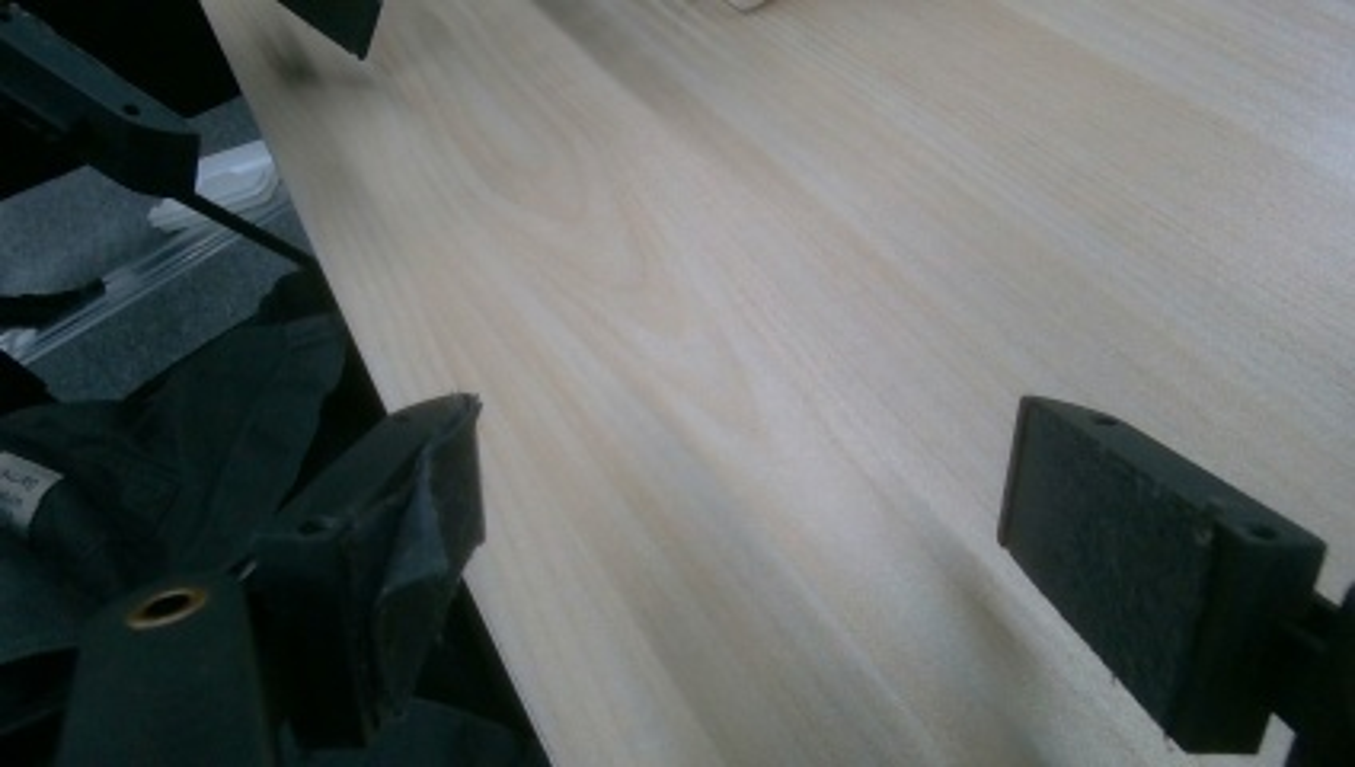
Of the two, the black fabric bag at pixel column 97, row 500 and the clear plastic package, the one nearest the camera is the black fabric bag.
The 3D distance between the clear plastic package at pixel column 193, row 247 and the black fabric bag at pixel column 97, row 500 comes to 116.8 centimetres.
